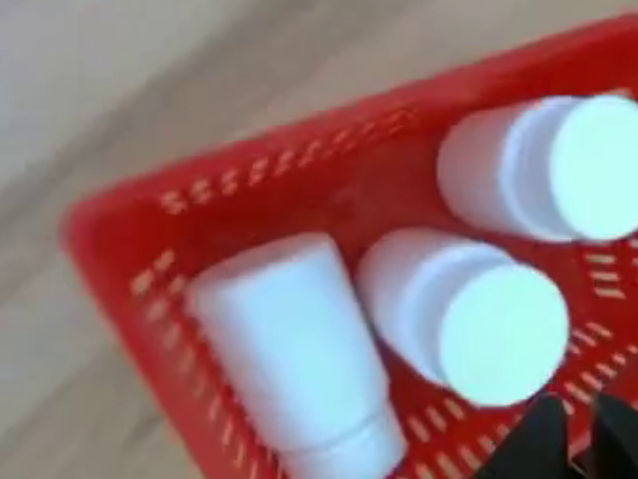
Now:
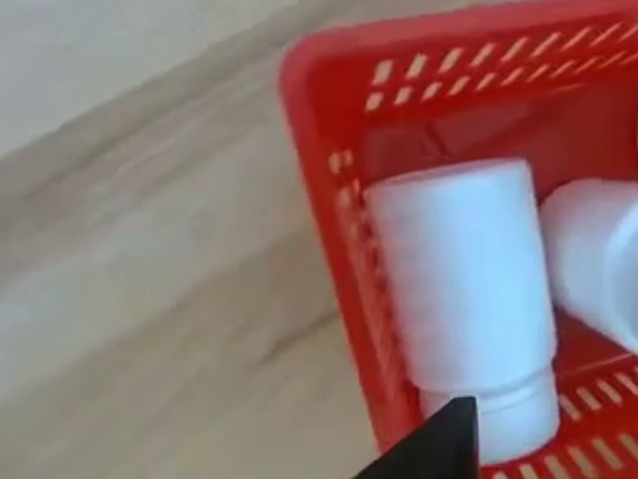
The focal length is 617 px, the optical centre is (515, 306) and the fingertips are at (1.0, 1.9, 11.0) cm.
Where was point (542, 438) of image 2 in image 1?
[390, 465]
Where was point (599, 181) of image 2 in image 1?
[403, 236]
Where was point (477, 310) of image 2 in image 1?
[302, 377]
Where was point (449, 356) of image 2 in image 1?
[287, 419]
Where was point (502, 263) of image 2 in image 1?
[318, 333]
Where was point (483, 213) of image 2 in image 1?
[291, 295]
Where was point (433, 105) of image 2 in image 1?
[242, 192]
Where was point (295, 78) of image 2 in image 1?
[79, 235]
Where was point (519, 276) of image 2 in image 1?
[335, 339]
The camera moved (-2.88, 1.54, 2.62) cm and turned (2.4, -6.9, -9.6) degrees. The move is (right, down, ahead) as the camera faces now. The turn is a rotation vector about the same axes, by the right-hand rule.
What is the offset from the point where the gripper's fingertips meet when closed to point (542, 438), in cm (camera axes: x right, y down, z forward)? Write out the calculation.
Same point in image 1: (390, 465)
Lens distortion: small
Corrected for the turn = (390, 465) rotated by (-2.4, 6.9, 9.6) degrees = (438, 473)
Parallax in x = 438 - 542 = -104 px
Pixels from centre = 438 - 515 = -77 px
Depth = (focal length · move right - pixels from centre · move ahead) / parallax = (617 · (-2.88) - (-77) · 2.62) / (-104) = (-1776.96 - (-201.74)) / (-104) = -1575.22 / (-104) = 15.1 cm
Right of the camera = (x - centre x) · depth / focal length = (542 - 515) · 15.1 / 617 = 0.7 cm
Down from the camera = (y - centre y) · depth / focal length = (438 - 306) · 15.1 / 617 = 3.2 cm
From the fingertips = (right, down, depth) - fingertips = (0.7, 3.2, 15.1) - (1.0, 1.9, 11.0) = (-0.3, 1.3, 4.1) cm
Between the fingers? no
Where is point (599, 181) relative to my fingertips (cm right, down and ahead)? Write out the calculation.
Same point in image 1: (403, 236)
Lens distortion: small
Corrected for the turn = (403, 236) rotated by (-2.4, 6.9, 9.6) degrees = (489, 252)
Parallax in x = 489 - 599 = -110 px
Pixels from centre = 489 - 515 = -26 px
Depth = (focal length · move right - pixels from centre · move ahead) / parallax = (617 · (-2.88) - (-26) · 2.62) / (-110) = (-1776.96 - (-68.12)) / (-110) = -1708.84 / (-110) = 15.5 cm
Right of the camera = (x - centre x) · depth / focal length = (599 - 515) · 15.5 / 617 = 2.1 cm
Down from the camera = (y - centre y) · depth / focal length = (181 - 306) · 15.5 / 617 = -3.1 cm
From the fingertips = (right, down, depth) - fingertips = (2.1, -3.1, 15.5) - (1.0, 1.9, 11.0) = (1.1, -5.0, 4.5) cm
Between the fingers? no
